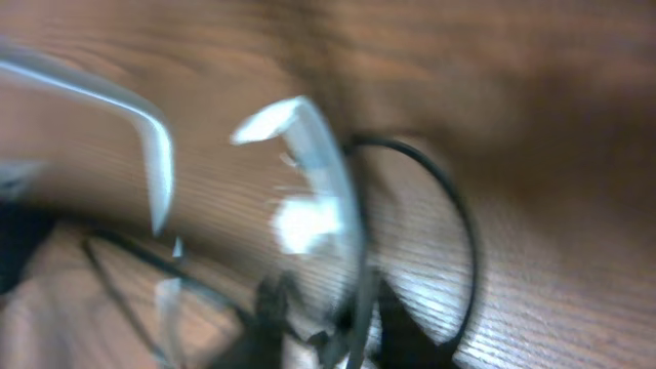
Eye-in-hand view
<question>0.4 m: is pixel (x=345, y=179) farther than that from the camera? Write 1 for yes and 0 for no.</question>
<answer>0</answer>
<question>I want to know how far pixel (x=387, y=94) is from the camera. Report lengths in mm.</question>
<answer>169 mm.</answer>
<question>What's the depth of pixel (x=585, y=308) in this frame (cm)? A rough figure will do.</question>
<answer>13 cm.</answer>
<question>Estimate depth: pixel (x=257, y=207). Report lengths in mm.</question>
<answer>206 mm.</answer>
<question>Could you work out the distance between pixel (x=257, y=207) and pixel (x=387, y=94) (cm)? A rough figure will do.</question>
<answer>10 cm.</answer>
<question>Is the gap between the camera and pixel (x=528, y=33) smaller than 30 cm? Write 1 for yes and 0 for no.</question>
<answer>1</answer>
